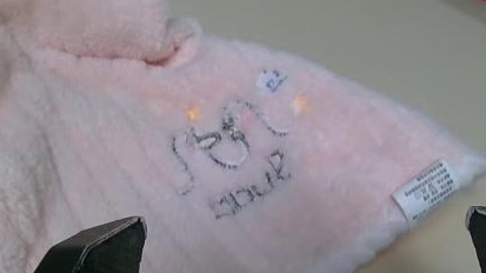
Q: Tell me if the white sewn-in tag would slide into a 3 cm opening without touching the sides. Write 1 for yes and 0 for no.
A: 1
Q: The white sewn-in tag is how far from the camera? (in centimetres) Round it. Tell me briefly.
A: Estimated at 19 cm.
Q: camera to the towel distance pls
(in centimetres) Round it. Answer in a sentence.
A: The camera is 19 cm from the towel.
